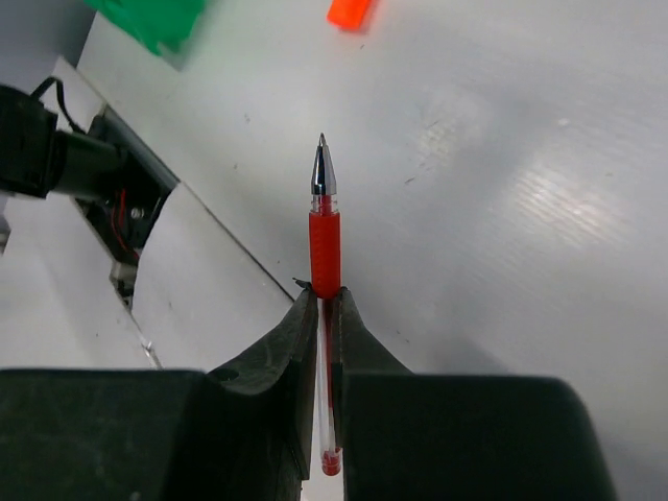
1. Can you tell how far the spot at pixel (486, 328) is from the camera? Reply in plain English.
Relative to the camera, the spot at pixel (486, 328) sits at a depth of 0.205 metres.
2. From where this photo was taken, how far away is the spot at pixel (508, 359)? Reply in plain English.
The camera's distance to the spot at pixel (508, 359) comes out to 0.197 metres.
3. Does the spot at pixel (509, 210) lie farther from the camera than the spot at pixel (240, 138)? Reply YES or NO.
NO
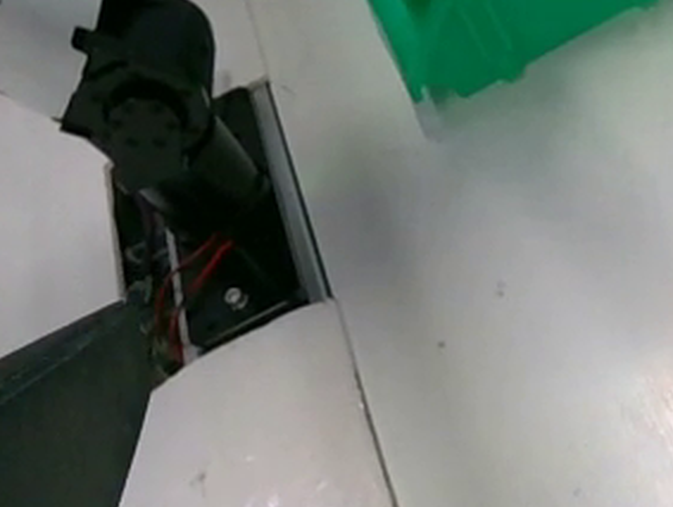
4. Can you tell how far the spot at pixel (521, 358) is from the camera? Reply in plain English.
Relative to the camera, the spot at pixel (521, 358) sits at a depth of 0.438 metres.
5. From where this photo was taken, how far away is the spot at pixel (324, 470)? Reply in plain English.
The camera's distance to the spot at pixel (324, 470) comes out to 0.450 metres.
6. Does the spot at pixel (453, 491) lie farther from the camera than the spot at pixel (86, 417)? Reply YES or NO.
YES
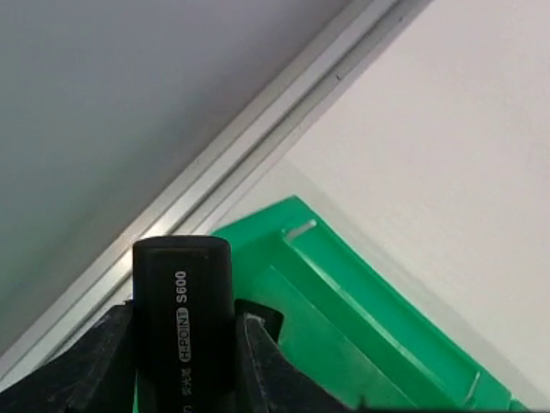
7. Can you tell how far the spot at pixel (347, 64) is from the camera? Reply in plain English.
Relative to the camera, the spot at pixel (347, 64) sits at a depth of 0.318 metres.
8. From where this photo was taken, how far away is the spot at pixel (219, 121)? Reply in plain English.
The camera's distance to the spot at pixel (219, 121) comes out to 0.317 metres.
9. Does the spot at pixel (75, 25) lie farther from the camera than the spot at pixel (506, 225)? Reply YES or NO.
NO
